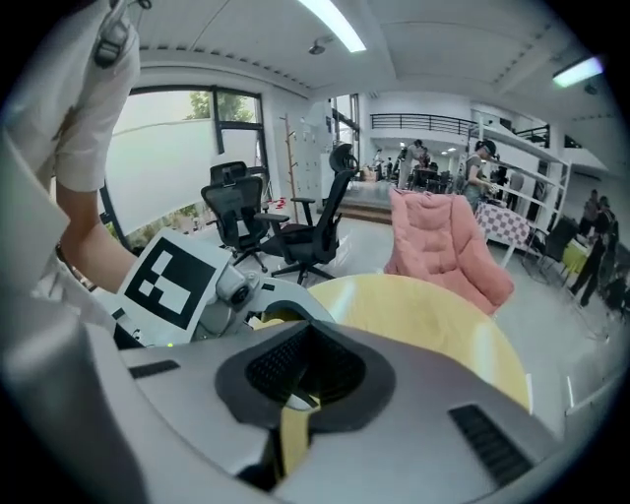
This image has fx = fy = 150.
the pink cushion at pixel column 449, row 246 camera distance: 0.78 m
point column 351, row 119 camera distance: 4.32 m
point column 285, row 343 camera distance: 0.08 m
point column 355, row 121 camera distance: 4.45 m
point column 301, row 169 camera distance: 2.57 m
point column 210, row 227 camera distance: 2.07 m
